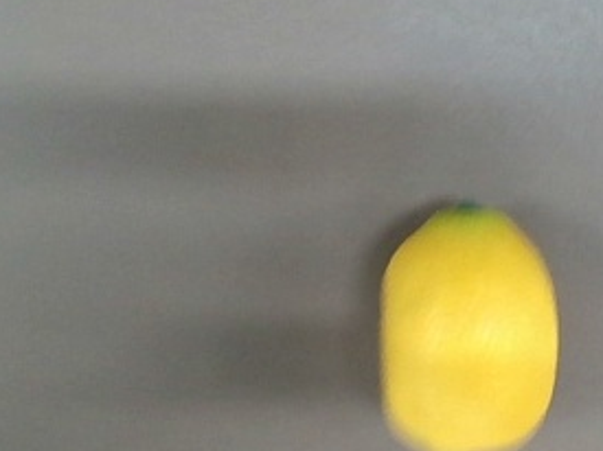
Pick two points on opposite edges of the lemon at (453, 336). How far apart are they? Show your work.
Actual size: about 5.8 cm
Endpoints: (382, 336), (558, 336)
Size in pixels = 558 - 382 = 176 px
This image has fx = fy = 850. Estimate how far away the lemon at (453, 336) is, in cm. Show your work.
Depth = focal length * actual size / size in pixels = 850 * 5.8 / 176 = 28.0 cm
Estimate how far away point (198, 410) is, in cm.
33.3
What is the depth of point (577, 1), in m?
0.299
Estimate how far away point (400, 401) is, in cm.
28.4
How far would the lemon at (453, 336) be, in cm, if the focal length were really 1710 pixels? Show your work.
Depth = focal length * actual size / size in pixels = 1710 * 5.8 / 176 = 56.4 cm
